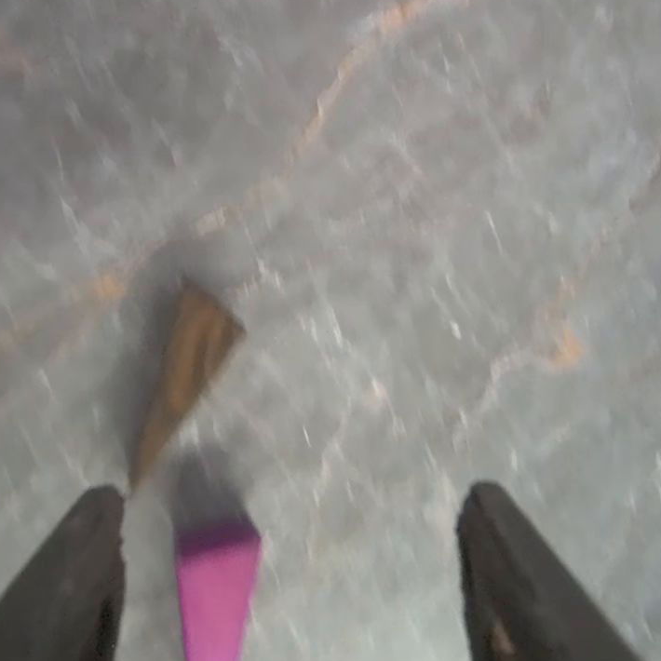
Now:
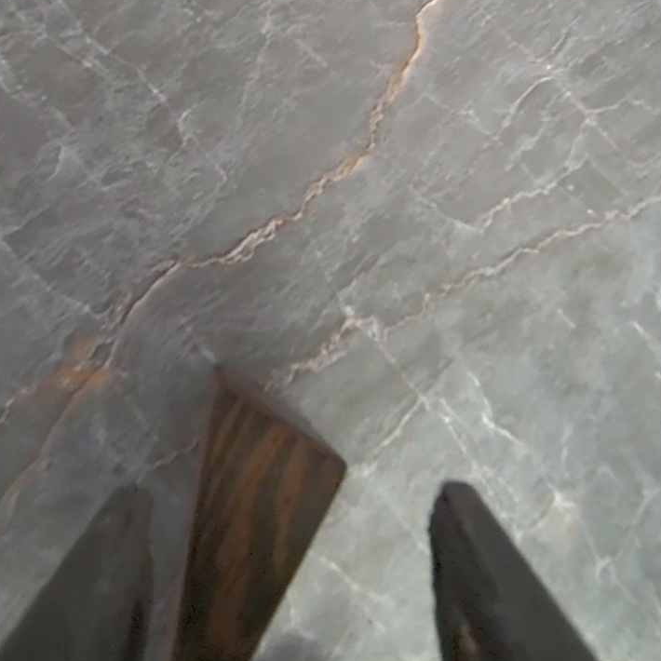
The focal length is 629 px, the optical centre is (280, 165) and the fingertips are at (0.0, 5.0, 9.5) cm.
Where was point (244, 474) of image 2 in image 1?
[193, 321]
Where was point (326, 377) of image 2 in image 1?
[244, 299]
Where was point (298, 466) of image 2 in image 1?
[220, 324]
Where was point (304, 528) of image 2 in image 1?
[220, 355]
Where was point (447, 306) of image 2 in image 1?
[319, 269]
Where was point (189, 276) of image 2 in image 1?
[171, 237]
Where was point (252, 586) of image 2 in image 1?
[192, 377]
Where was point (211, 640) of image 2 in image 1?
[168, 401]
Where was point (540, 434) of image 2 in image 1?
[367, 347]
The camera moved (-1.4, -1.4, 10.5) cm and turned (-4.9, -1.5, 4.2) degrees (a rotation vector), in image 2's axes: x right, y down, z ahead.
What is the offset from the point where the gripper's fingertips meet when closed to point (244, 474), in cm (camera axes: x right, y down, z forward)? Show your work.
In image 1: (193, 321)
Lens distortion: small
With the camera's turn undone = (193, 321) rotated by (4.9, 1.5, -4.2) degrees = (221, 270)
Shift in y = 270 - 474 = -204 px
Pixels from centre = 270 - 165 = 105 px
Depth = (focal length * move down - pixels from centre * move ahead) / shift = (629 * (-1.4) - 105 * 10.5) / (-204) = (-880.6 - 1102.5) / (-204) = -1983.1 / (-204) = 9.7 cm
Right of the camera: about -0.6 cm
Down from the camera: about 4.5 cm
From the fingertips = (right, down, depth) - fingertips = (-0.6, 4.5, 9.7) - (0.0, 5.0, 9.5) = (-0.6, -0.5, 0.2) cm
Between the fingers? yes
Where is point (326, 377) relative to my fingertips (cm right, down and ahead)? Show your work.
In image 1: (244, 299)
Lens distortion: small
With the camera's turn undone = (244, 299) rotated by (4.9, 1.5, -4.2) degrees = (269, 245)
Shift in y = 245 - 377 = -132 px
Pixels from centre = 245 - 165 = 80 px
Depth = (focal length * move down - pixels from centre * move ahead) / shift = (629 * (-1.4) - 80 * 10.5) / (-132) = (-880.6 - 840) / (-132) = -1720.6 / (-132) = 13.0 cm
Right of the camera: about 0.9 cm
Down from the camera: about 4.1 cm
From the fingertips = (right, down, depth) - fingertips = (0.9, 4.1, 13.0) - (0.0, 5.0, 9.5) = (0.9, -0.9, 3.5) cm
Between the fingers? no
